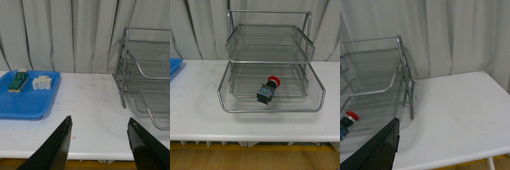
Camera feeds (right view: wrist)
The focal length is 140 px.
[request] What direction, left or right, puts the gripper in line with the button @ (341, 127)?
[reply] Left
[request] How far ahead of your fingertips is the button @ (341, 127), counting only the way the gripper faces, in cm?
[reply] 16.8 centimeters
